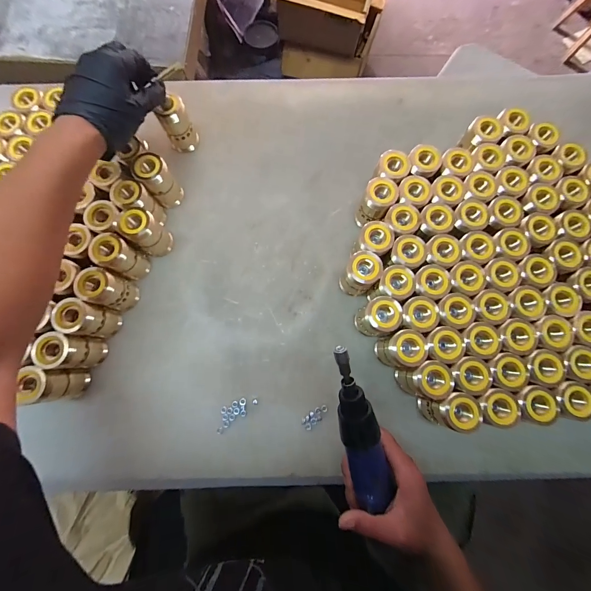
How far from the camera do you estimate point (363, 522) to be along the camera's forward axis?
0.28m

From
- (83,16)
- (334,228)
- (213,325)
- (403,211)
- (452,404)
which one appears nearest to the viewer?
(452,404)

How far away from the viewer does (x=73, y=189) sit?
28.0 cm

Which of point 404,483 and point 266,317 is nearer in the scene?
point 404,483

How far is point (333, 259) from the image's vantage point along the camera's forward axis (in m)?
0.43

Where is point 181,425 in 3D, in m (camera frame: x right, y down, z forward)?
(-0.145, 0.165, 0.373)

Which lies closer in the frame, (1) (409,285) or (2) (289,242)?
(1) (409,285)

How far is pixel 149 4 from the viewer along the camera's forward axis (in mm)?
535

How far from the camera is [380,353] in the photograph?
384mm

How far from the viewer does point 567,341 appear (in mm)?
337

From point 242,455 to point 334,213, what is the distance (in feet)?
1.16

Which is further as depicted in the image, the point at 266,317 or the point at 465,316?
the point at 266,317

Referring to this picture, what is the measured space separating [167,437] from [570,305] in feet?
1.67

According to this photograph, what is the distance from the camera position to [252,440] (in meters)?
0.37

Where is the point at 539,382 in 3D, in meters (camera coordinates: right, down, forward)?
(0.270, 0.097, 0.327)

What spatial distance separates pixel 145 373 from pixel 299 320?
21.7 centimetres

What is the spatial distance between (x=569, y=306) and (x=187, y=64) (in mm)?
685

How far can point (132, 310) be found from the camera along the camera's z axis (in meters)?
0.41

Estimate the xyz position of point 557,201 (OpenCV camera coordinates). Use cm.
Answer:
(32.3, -11.7, 36.4)

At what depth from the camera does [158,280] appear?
0.42 metres

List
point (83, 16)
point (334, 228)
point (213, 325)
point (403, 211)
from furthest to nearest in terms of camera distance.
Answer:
1. point (83, 16)
2. point (334, 228)
3. point (213, 325)
4. point (403, 211)

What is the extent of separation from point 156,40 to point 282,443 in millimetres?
693

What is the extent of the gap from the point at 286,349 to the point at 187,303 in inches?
5.86
